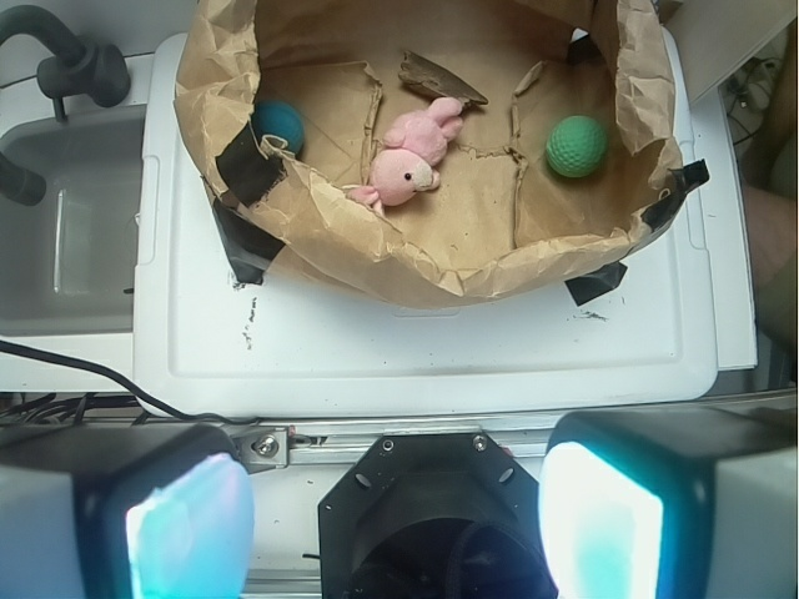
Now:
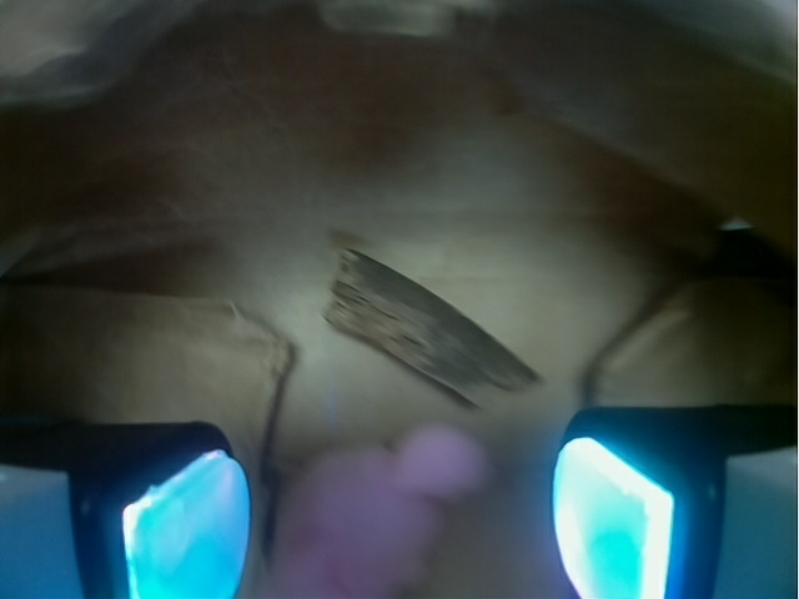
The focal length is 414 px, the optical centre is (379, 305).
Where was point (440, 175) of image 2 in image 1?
[443, 21]
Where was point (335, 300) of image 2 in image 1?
[402, 68]
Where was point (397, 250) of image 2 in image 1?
[426, 56]
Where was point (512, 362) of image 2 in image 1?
[474, 91]
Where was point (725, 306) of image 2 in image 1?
[573, 75]
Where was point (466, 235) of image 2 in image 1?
[456, 49]
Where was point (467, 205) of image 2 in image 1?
[455, 36]
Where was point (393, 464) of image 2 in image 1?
[426, 110]
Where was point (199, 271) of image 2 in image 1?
[345, 63]
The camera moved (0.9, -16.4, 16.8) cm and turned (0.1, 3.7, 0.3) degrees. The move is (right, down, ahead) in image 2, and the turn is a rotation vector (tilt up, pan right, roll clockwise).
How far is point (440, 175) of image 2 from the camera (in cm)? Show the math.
In image 1: (443, 21)
Lens distortion: too large to triangulate
Depth ≈ 11.7 cm
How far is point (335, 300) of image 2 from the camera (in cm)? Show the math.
In image 1: (402, 68)
Lens distortion: small
Corrected for the turn = (402, 68) rotated by (-0.1, -3.7, -0.3) degrees = (374, 69)
Parallax in y = 69 - 300 = -231 px
Pixels from centre = 69 - 305 = -236 px
Depth = (focal length * move down - pixels from centre * move ahead) / parallax = (414 * (-16.4) - (-236) * 16.8) / (-231) = (-6789.6 - (-3964.8)) / (-231) = -2824.8 / (-231) = 12.2 cm
